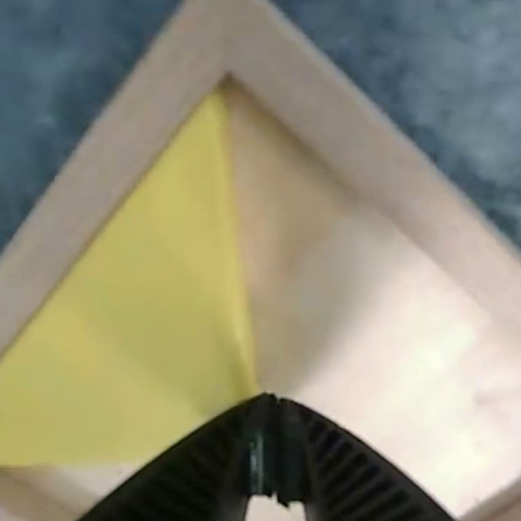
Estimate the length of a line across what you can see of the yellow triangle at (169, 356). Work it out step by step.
Actual size ≈ 3.7 cm
Edge pixels: (67, 276), (230, 404)
Apparent size = √((230 - 67)² + (404 - 276)²) = 207 px
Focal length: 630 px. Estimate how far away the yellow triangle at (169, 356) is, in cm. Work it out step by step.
Depth = focal length × actual size / apparent size = 630 × 3.7 / 207 = 11.3 cm
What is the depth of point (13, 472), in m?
0.137
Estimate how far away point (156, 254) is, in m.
0.104
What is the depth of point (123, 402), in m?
0.118
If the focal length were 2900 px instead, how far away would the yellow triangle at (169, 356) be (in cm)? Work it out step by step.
Depth = focal length × actual size / apparent size = 2900 × 3.7 / 207 = 51.8 cm
